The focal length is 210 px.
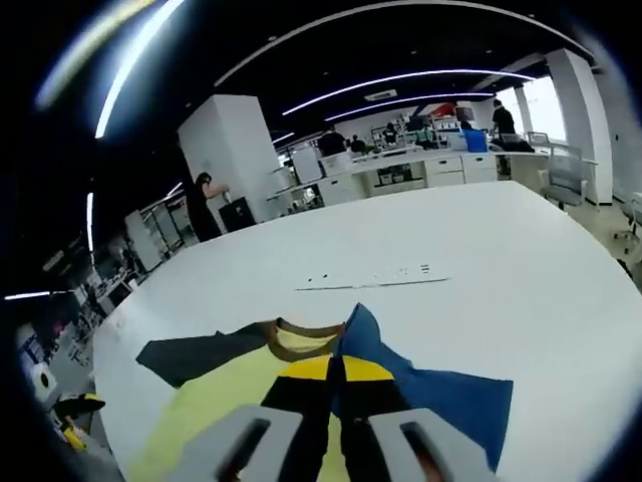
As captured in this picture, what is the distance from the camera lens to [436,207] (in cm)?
58.6

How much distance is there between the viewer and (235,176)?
232.2 cm

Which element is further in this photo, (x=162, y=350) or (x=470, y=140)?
(x=470, y=140)

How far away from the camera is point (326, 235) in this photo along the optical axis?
65.1 cm

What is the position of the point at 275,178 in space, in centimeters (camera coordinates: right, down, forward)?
(-68.9, -95.9, 235.7)

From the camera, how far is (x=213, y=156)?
88.52 inches

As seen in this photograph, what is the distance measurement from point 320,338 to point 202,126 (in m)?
3.143

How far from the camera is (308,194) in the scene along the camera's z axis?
2.900 meters

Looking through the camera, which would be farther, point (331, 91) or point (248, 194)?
point (331, 91)

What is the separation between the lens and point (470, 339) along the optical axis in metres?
0.200

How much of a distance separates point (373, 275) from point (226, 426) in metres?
0.359

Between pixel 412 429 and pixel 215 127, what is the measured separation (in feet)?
10.081

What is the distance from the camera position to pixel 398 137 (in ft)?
15.518

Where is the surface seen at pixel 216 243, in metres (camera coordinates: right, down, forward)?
(-0.713, -0.089, 1.158)

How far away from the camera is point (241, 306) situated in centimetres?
43.2

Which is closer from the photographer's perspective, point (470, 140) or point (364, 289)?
point (364, 289)

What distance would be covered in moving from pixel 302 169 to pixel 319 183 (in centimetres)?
27.2

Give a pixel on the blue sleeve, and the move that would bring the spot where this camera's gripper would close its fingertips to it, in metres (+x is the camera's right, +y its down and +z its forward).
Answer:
(436, 397), offset (0.087, 0.076, 0.023)
